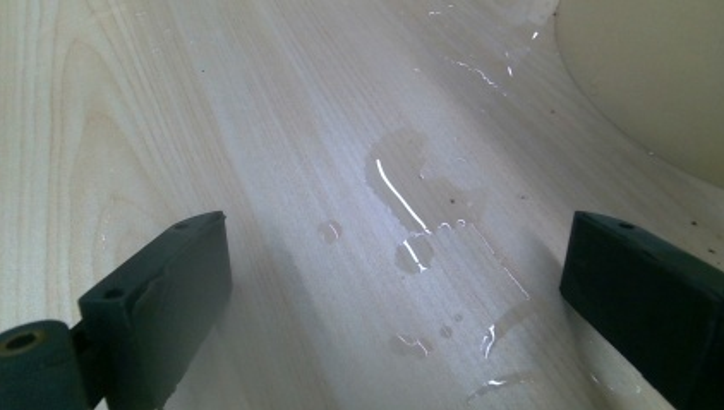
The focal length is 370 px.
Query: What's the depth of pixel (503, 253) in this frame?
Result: About 10.4 centimeters
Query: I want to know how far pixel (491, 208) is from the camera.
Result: About 11.0 centimeters
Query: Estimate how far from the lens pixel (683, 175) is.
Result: About 11.5 centimeters
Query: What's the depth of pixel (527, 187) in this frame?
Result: About 11.4 centimeters
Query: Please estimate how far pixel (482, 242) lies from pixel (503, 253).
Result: About 0.6 centimeters
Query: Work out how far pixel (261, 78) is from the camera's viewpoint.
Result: About 13.6 centimeters
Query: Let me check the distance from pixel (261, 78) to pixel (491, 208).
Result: About 9.2 centimeters
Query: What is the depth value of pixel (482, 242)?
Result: About 10.5 centimeters
